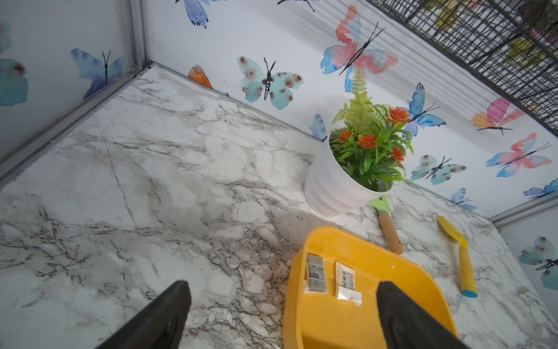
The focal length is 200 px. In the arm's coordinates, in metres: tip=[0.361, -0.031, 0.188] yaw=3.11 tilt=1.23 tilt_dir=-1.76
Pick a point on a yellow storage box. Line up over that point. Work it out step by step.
Yellow storage box: pixel (332, 326)
Where the gripper would land: (217, 330)
Offset right in the image ≈ 0.151 m
Offset up in the image ≈ 0.009 m
Image right, in the arm's axes = (cos(yaw), sin(yaw)) = (cos(3.11), sin(3.11)) = (-1.000, 0.032)
Image up, in the arm's axes = (-sin(yaw), cos(yaw)) = (-0.032, -1.000)
Move = offset right × image right + offset up × image up = 0.151 × (-1.000, 0.032) + 0.009 × (-0.032, -1.000) = (-0.151, -0.004) m
New position = tip + move = (0.361, -0.031) + (-0.151, -0.004) = (0.210, -0.035) m
Distance to move = √((-0.151)² + (-0.004)²) = 0.151 m
Lined up to begin with (within 0.02 m)? 0.151 ≥ 0.02, so no
